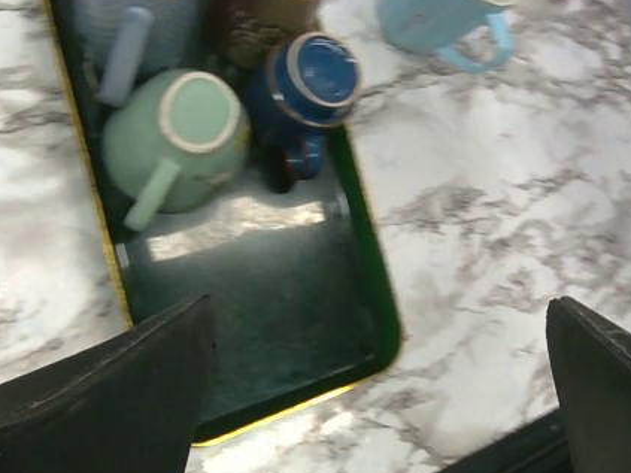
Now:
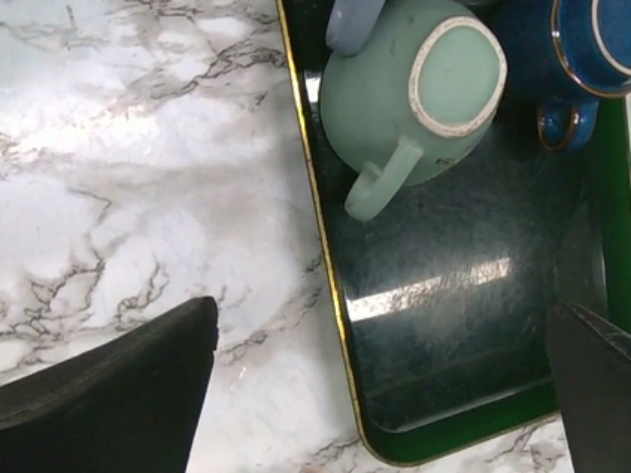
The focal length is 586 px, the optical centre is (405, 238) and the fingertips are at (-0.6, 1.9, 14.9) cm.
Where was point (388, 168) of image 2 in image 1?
[152, 183]
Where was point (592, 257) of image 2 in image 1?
[352, 262]
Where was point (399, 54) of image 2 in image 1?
[153, 97]
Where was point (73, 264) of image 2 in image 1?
out of view
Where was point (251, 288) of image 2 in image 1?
[47, 301]
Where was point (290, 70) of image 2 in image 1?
[76, 124]
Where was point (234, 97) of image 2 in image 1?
[29, 147]
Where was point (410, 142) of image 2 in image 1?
[168, 160]
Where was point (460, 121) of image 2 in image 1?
[205, 141]
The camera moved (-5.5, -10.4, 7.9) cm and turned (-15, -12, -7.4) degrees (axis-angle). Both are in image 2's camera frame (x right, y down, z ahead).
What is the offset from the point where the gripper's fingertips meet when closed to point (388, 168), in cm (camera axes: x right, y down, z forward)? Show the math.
Same point in image 1: (152, 183)
Lens distortion: small
Without the rotation = (152, 183) rotated by (15, 12, 7.4) degrees = (295, 4)
Parallax in y = 4 − 168 = -164 px
Pixels from centre = 4 − 238 = -234 px
Depth = (focal length × move down − pixels from centre × move ahead) / parallax = (586 × (-10.4) − (-234) × 7.9) / (-164) = (-6094.4 − (-1848.6)) / (-164) = -4245.8 / (-164) = 25.9 cm
Right of the camera = (x − centre x) × depth / focal length = (388 − 405) × 25.9 / 586 = -0.8 cm
Down from the camera = (y − centre y) × depth / focal length = (168 − 238) × 25.9 / 586 = -3.1 cm
From the fingertips = (right, down, depth) − fingertips = (-0.8, -3.1, 25.9) − (-0.6, 1.9, 14.9) = (-0.2, -5.0, 11.0) cm
Would closing now pinch that exact spot? no
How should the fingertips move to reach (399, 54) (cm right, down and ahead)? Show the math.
Same point in image 1: (153, 97)
Lens distortion: small
Without the rotation = (153, 97) rotated by (15, 12, 7.4) degrees = (300, -91)
Parallax in y = -91 − 54 = -145 px
Pixels from centre = -91 − 238 = -329 px
Depth = (focal length × move down − pixels from centre × move ahead) / parallax = (586 × (-10.4) − (-329) × 7.9) / (-145) = (-6094.4 − (-2599.1)) / (-145) = -3495.3 / (-145) = 24.1 cm
Right of the camera = (x − centre x) × depth / focal length = (399 − 405) × 24.1 / 586 = -0.2 cm
Down from the camera = (y − centre y) × depth / focal length = (54 − 238) × 24.1 / 586 = -7.6 cm
From the fingertips = (right, down, depth) − fingertips = (-0.2, -7.6, 24.1) − (-0.6, 1.9, 14.9) = (0.4, -9.5, 9.2) cm
Would closing now pinch that exact spot? no
